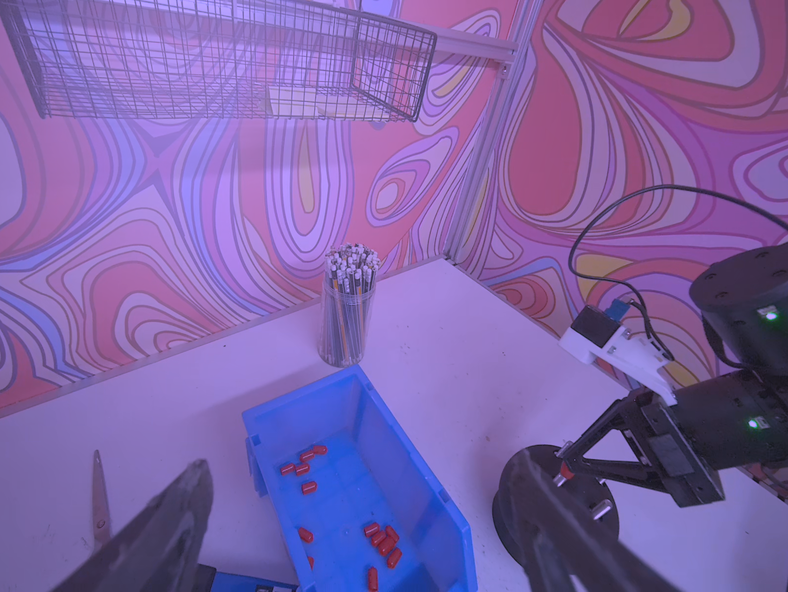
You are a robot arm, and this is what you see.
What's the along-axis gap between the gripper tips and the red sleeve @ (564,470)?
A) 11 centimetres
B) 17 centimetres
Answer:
B) 17 centimetres
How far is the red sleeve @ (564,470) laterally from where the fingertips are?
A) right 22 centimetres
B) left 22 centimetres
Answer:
A) right 22 centimetres
